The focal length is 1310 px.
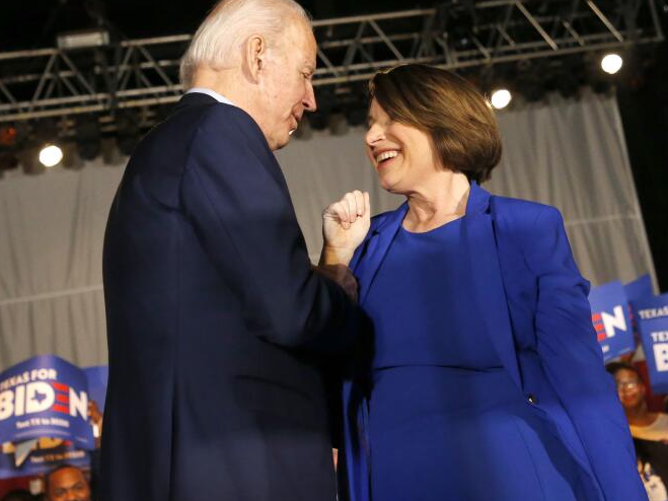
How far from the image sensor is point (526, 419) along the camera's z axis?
202cm

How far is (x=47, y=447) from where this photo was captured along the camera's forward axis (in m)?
7.09

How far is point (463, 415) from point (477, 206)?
389 mm

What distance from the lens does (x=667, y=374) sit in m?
6.94

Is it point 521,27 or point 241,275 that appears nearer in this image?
point 241,275

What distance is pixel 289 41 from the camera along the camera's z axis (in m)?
2.14

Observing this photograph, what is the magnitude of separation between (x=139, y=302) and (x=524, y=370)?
2.03 ft

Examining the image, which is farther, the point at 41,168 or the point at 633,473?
the point at 41,168

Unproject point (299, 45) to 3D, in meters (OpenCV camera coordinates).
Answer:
(-0.06, -0.34, 2.15)

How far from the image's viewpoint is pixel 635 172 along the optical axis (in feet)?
33.5

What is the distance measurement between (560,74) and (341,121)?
1.66 meters

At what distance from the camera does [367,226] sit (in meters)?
2.25

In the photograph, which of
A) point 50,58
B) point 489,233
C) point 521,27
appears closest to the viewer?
point 489,233

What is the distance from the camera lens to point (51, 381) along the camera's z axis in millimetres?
6926

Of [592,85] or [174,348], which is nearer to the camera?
[174,348]

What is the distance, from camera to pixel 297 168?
964cm

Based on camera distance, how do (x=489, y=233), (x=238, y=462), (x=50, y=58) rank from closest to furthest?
(x=238, y=462)
(x=489, y=233)
(x=50, y=58)

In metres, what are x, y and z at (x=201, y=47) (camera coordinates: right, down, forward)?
(-0.22, -0.33, 2.14)

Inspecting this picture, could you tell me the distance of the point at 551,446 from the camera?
2.01 meters

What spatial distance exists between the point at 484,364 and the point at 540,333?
0.37ft

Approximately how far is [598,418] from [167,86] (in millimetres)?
7175

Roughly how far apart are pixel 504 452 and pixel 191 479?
484 millimetres

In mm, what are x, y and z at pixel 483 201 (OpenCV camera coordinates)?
(254, -84, 2223)
